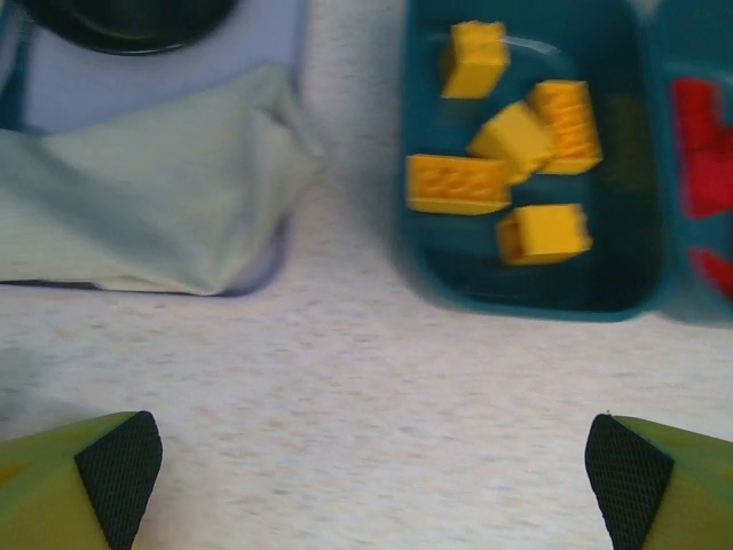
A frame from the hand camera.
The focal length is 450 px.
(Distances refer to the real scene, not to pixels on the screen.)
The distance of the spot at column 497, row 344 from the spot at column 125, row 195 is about 24.9 cm.
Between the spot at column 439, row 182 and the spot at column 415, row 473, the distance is 18.2 cm.
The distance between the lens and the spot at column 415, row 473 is 26.6 cm.
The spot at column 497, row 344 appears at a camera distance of 29.4 cm.
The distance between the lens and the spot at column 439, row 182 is 29.1 cm.
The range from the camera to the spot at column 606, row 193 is 31.2 cm.
